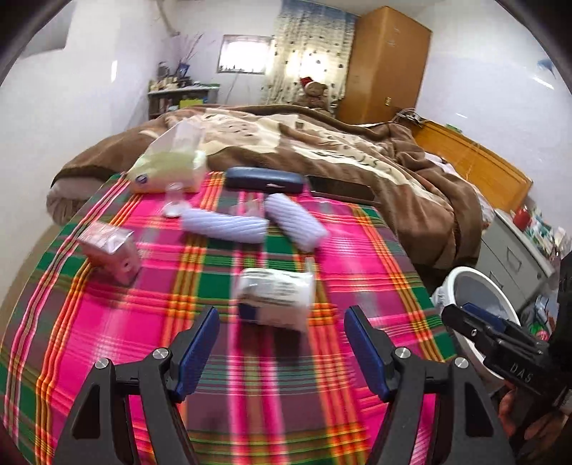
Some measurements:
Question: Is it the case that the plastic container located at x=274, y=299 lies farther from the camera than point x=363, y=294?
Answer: no

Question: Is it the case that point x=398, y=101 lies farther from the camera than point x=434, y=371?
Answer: yes

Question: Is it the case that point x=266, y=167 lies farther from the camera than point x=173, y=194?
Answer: yes

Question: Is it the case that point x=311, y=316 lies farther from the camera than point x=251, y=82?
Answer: no

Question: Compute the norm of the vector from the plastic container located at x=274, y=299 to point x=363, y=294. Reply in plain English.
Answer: The segment joining the plastic container located at x=274, y=299 and point x=363, y=294 has a length of 0.130 m.

